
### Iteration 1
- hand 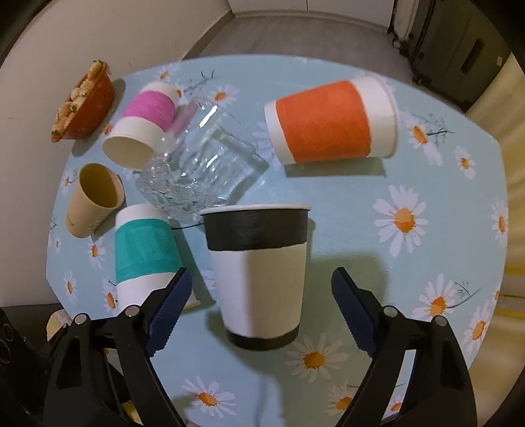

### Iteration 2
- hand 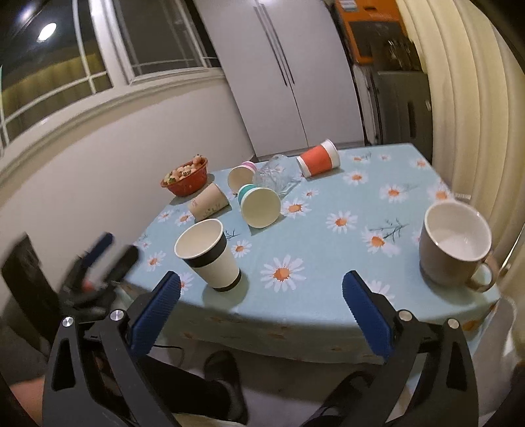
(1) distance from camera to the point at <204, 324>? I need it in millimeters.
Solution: Around 353 millimeters
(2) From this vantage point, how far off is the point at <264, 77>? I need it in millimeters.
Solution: Around 1349 millimeters
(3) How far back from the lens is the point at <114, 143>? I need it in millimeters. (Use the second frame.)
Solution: Around 668 millimeters
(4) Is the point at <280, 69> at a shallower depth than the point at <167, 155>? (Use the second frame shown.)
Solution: No
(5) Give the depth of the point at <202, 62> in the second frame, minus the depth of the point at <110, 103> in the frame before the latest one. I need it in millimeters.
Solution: 928 millimeters
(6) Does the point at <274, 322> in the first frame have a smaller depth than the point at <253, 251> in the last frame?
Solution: Yes
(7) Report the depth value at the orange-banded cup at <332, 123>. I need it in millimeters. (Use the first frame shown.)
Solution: Around 117 millimeters
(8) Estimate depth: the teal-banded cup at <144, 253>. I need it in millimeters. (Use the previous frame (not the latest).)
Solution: Around 132 millimeters
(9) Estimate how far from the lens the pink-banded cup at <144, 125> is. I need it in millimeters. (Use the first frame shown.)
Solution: Around 152 millimeters
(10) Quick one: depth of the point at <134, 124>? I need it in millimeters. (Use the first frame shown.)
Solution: Around 146 millimeters
